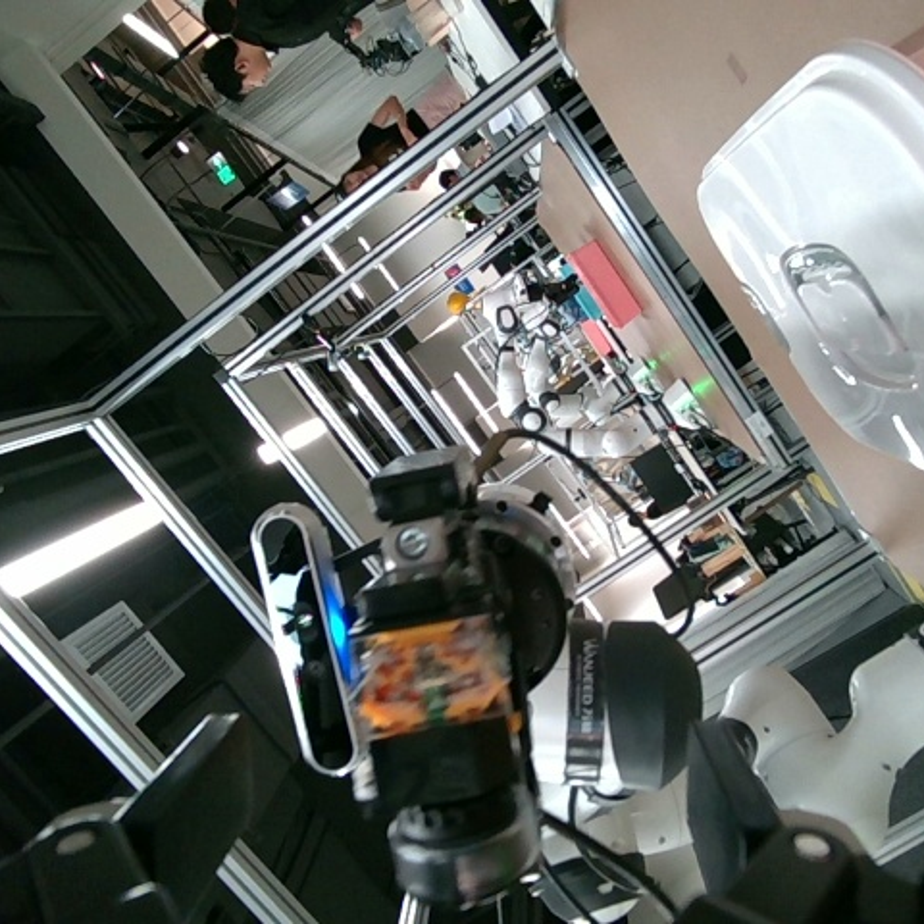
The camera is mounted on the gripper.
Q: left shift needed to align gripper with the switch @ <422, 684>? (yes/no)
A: Yes
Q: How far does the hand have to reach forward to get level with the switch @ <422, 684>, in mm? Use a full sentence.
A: Measured along the approach axis, the fingertips are short of the switch @ <422, 684> by 113 millimeters.
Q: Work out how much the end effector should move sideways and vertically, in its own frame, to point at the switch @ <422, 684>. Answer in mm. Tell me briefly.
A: Go 27 millimeters to the left and 36 millimeters down.
